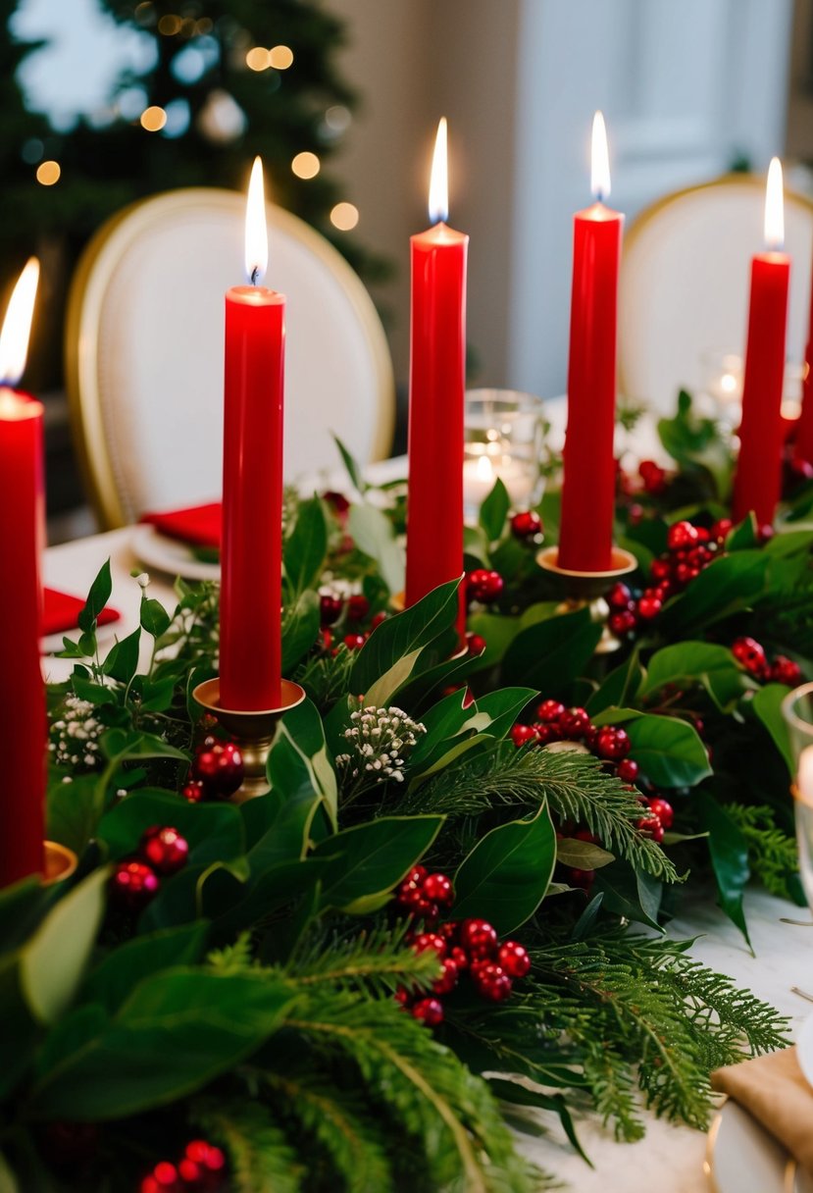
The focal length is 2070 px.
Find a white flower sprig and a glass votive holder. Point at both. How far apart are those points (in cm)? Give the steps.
White flower sprig: pixel (377, 747), depth: about 90.4 cm
Glass votive holder: pixel (502, 447), depth: about 142.0 cm
Difference in the image plane: about 18.5 cm
Depth difference = 142.0 - 90.4 = 51.6 cm
Straight-line distance = sqrt(difference in the image plane^2 + depth difference^2) = sqrt(18.5^2 + 51.6^2) = 54.8 cm
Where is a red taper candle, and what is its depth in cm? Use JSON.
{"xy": [253, 478], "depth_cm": 87.2}
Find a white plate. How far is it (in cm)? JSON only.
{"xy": [170, 555], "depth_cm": 142.6}
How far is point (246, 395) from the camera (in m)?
0.86
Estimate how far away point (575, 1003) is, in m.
0.87
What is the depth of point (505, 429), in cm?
141.5
